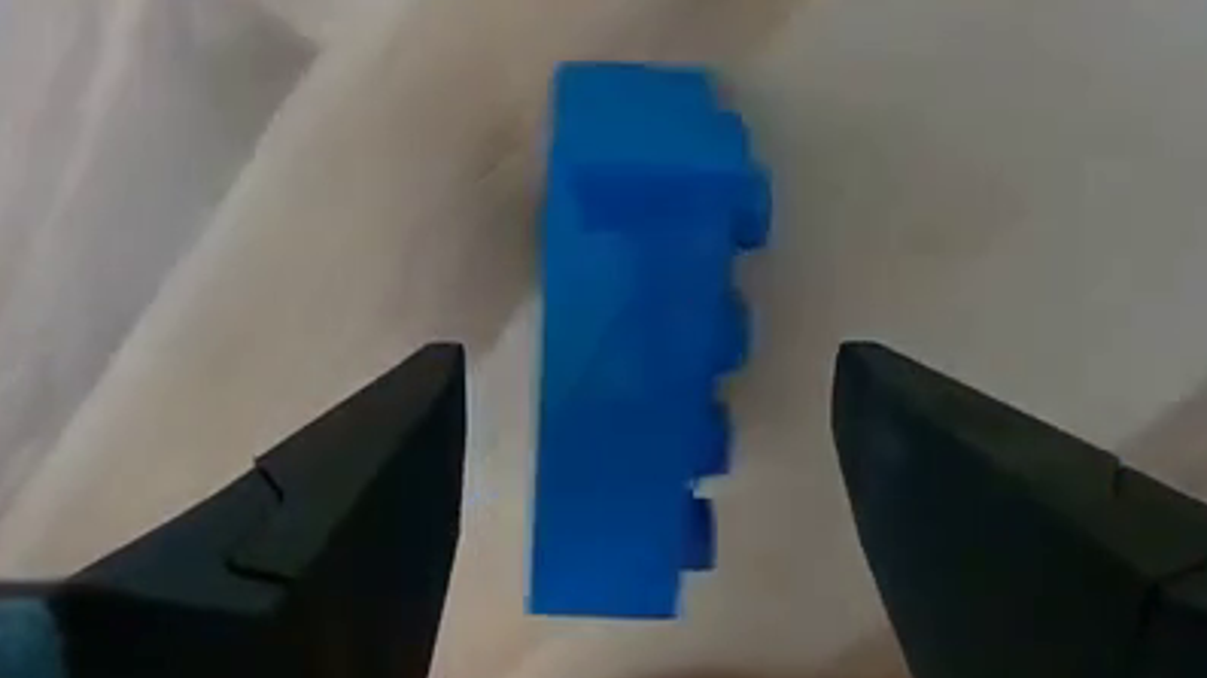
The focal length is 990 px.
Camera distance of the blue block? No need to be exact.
approx. 4 inches
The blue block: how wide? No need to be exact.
approx. 1 inch
